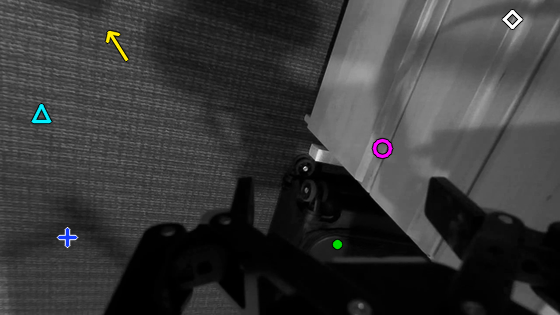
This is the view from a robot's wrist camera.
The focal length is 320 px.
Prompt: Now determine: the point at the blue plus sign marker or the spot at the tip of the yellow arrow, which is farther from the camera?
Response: point at the blue plus sign marker

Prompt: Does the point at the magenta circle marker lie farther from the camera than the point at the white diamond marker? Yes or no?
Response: yes

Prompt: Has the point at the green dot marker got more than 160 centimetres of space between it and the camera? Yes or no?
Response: no

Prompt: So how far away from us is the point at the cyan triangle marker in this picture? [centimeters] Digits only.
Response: 67.5

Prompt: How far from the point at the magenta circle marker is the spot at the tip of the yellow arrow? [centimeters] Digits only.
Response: 57.8

